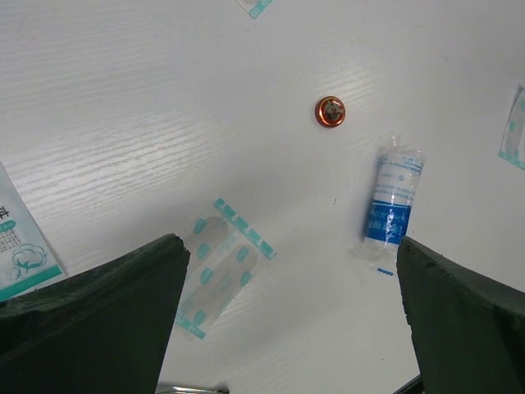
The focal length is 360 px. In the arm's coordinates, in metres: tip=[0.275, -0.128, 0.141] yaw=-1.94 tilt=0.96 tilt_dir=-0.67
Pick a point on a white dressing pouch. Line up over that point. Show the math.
White dressing pouch: at (2, 262)
Going straight down, the gripper lands at: (230, 224)
Offset right in the image: about -0.142 m
Offset up in the image: about -0.021 m
Image right, in the arm's axes = (cos(yaw), sin(yaw)) = (cos(-1.94), sin(-1.94)) = (-0.361, -0.933)
Image up, in the arm's axes = (-sin(yaw), cos(yaw)) = (0.933, -0.361)
Move = offset right * image right + offset up * image up = -0.142 * (-0.361, -0.933) + (-0.021) * (0.933, -0.361) = (0.032, 0.140) m
Goal = tip + move = (0.275, -0.128) + (0.032, 0.140) = (0.307, 0.012) m
Distance to move = sqrt(0.032^2 + 0.140^2) = 0.144 m
Lined up before moving (within 0.02 m)? 0.144 >= 0.02, so no
